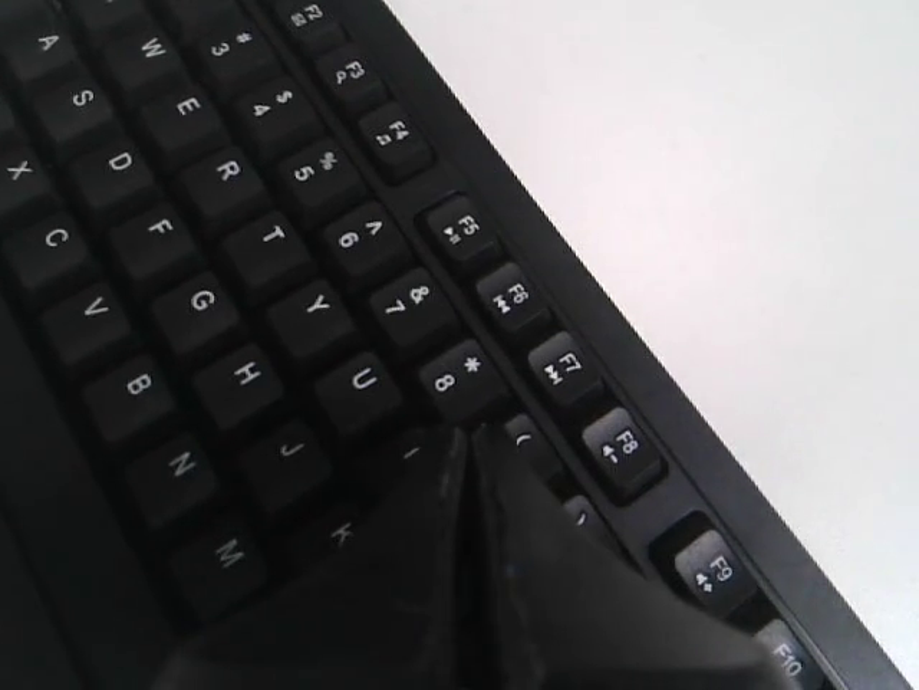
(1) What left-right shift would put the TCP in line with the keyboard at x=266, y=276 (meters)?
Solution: Left: 0.042 meters
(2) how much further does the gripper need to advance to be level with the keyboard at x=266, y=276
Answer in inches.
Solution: Approx. 1.7 inches
